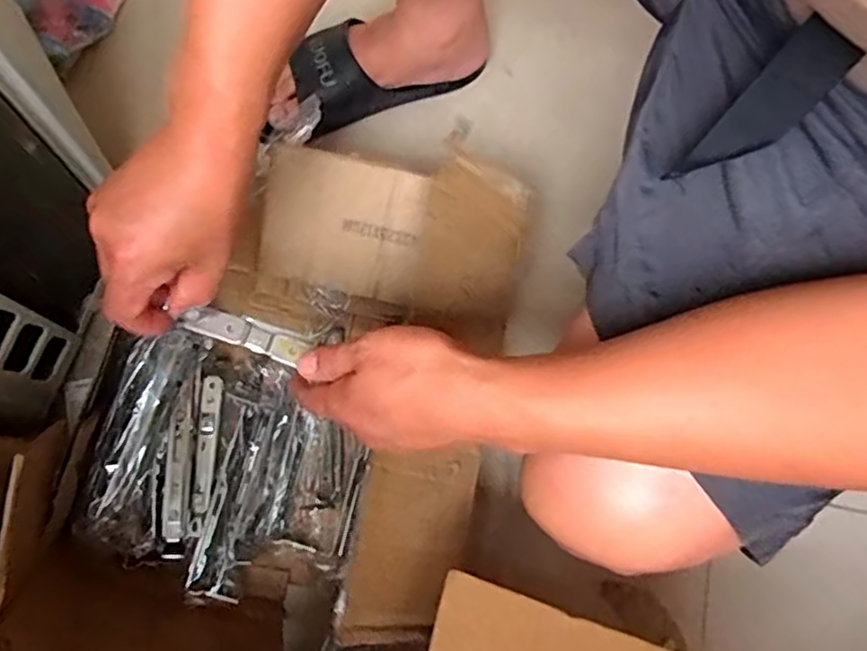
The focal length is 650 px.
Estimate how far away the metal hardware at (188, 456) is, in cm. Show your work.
Endpoints: (199, 377), (178, 559)
Real size ≈ 18.2 cm
Size in pixels = √((199 − 178)² + (559 − 377)²) = 183 px
Distance from the camera = focal length × real size / size in pixels = 650 × 18.2 / 183 = 64.6 cm
